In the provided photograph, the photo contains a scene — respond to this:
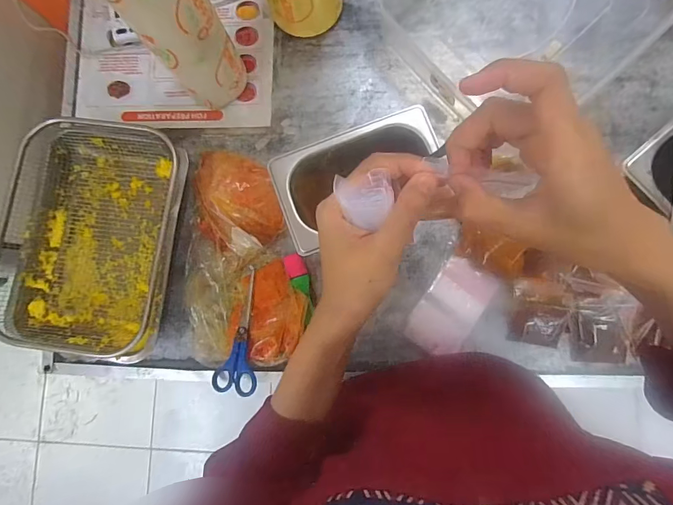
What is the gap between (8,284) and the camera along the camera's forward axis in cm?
51.6

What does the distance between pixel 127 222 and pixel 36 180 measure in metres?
0.122

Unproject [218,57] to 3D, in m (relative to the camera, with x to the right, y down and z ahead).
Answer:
(-0.143, -0.238, 0.480)

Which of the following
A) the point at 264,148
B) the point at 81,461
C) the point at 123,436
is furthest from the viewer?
the point at 81,461

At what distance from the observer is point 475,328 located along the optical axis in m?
0.511

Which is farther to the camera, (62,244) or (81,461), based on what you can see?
(81,461)

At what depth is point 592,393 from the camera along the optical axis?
1.976 ft

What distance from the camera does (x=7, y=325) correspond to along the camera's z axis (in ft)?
1.670

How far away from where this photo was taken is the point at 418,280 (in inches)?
21.02

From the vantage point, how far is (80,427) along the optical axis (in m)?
1.310

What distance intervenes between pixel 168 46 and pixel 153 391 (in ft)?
4.099

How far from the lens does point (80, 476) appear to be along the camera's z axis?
146.6 cm

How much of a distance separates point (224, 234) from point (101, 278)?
0.198 meters

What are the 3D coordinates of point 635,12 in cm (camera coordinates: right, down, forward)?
(41.9, -33.6, 53.3)

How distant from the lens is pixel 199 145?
57.4 centimetres

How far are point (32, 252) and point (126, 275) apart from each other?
0.117m

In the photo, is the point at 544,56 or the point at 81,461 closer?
the point at 544,56

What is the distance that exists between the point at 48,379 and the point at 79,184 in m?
1.123

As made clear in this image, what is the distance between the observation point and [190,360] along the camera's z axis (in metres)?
0.543

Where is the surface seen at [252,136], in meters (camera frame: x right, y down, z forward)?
(-0.122, -0.169, 0.572)

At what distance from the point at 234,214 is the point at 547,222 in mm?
385

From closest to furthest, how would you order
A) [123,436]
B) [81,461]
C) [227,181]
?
1. [227,181]
2. [123,436]
3. [81,461]
